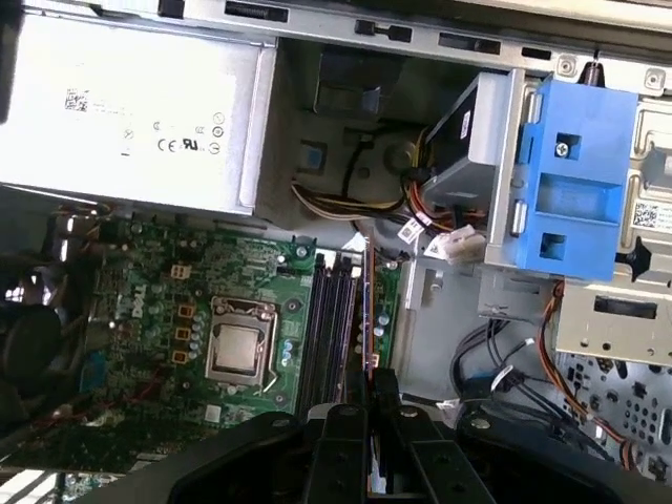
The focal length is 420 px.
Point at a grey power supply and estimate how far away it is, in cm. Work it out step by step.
Position in the image: (127, 117)
Edges: (141, 204), (166, 26)
Apparent size = sqrt((166 - 141)**2 + (204 - 26)**2) = 180 px
Actual size ~ 8.0 cm
Distance from the camera = focal length * actual size / apparent size = 420 * 8.0 / 180 = 18.7 cm
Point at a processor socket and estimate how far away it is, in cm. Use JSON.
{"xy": [243, 352], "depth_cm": 32.5}
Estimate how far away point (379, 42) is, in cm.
17.7
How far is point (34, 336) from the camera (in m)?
0.23
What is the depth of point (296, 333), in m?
0.33
